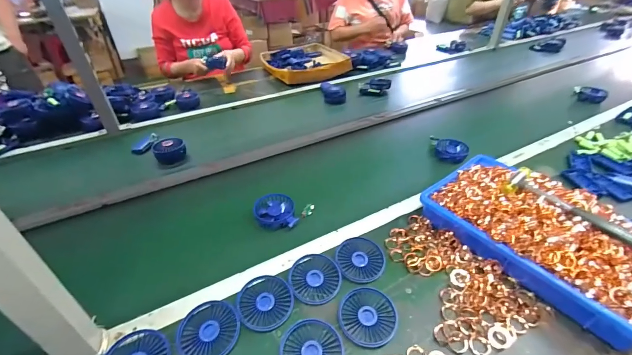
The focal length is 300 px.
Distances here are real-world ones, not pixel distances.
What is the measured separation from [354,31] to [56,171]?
5.080 ft

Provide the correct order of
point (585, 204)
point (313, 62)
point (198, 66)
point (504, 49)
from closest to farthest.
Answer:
point (585, 204) → point (198, 66) → point (313, 62) → point (504, 49)

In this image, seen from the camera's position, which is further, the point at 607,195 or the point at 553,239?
the point at 607,195

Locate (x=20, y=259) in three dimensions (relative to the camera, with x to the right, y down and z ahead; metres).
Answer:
(-0.332, 0.092, 0.339)

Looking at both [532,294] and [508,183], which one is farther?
[508,183]

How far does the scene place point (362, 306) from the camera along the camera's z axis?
1.554 feet

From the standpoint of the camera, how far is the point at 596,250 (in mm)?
458

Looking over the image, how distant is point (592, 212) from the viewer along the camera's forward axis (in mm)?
502

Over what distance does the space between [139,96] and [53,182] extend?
0.41 meters

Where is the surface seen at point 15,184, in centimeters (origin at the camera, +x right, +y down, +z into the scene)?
(-86.6, 2.0, 86.9)

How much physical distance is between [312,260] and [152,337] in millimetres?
264

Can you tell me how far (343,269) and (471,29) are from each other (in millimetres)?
2160

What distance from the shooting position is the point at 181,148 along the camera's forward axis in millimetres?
857

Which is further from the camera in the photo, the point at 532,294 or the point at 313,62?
the point at 313,62

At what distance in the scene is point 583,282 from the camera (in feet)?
1.44

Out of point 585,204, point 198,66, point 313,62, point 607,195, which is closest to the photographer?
point 585,204

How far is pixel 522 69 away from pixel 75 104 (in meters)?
2.12

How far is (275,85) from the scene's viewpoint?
1363 mm

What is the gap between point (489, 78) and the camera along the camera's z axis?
181.9cm

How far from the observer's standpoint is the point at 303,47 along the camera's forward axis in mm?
1614

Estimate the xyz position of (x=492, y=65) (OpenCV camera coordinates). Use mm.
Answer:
(1030, -651, 1754)

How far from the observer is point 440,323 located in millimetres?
450

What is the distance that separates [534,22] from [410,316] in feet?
7.22
